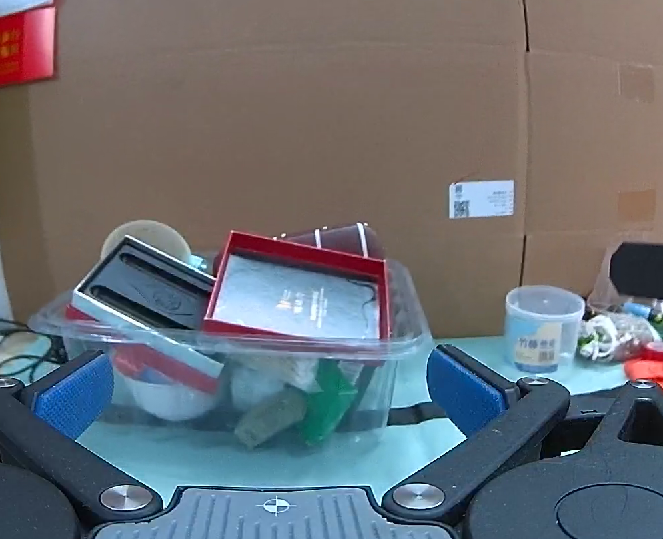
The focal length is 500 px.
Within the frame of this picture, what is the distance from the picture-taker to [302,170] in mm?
529

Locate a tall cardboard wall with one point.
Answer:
[286, 113]

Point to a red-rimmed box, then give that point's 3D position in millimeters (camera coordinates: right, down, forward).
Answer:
[298,301], at (-25, 25, 389)

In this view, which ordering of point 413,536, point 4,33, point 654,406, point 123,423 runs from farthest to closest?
point 4,33 → point 123,423 → point 654,406 → point 413,536

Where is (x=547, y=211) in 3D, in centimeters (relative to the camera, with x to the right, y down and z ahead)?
(25.4, -6.3, 54.7)

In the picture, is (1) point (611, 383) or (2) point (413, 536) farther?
(1) point (611, 383)

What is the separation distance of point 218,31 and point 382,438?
1.423 feet

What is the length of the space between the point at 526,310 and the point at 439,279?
10.8cm

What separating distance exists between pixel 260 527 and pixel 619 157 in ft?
2.021

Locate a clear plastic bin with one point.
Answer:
(392, 347)

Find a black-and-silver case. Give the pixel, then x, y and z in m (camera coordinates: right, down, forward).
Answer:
[145,290], at (-0.152, 0.019, 0.393)

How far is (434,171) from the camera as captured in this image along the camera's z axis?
0.531 meters

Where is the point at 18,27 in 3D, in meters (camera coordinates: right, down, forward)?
(-0.372, -0.289, 0.466)

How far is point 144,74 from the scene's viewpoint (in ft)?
1.619

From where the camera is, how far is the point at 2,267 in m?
0.564

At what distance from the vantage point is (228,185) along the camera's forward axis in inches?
20.96

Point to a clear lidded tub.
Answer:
(544, 329)

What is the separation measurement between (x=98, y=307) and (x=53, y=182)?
273 millimetres

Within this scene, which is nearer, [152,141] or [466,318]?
[152,141]

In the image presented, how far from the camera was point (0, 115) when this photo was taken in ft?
1.645

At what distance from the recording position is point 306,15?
47.8 centimetres

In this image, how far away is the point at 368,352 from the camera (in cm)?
33.3
